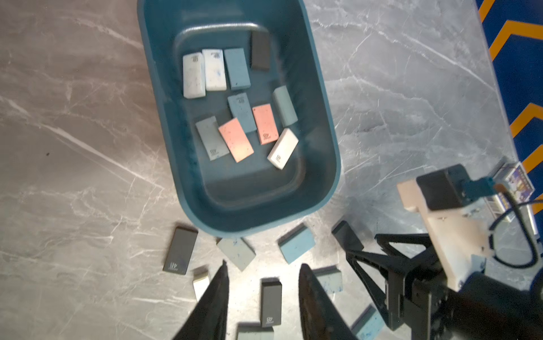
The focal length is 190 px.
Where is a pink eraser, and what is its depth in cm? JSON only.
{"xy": [265, 123], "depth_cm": 24.3}
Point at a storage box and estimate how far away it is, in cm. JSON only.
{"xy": [159, 88], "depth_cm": 16.4}
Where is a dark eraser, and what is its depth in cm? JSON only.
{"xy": [271, 303], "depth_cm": 23.3}
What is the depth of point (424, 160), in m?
0.316
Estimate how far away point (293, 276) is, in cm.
25.2
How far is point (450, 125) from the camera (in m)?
0.334
